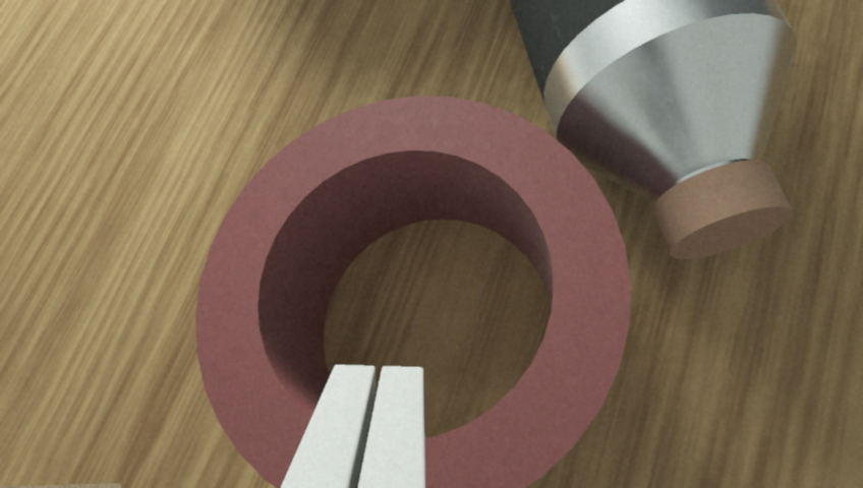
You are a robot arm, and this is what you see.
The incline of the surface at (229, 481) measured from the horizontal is 0°.
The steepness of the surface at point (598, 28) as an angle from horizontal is 36°.
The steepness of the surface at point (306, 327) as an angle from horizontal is 90°.
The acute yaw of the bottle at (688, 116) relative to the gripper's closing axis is 77°.
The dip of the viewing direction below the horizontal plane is 66°.
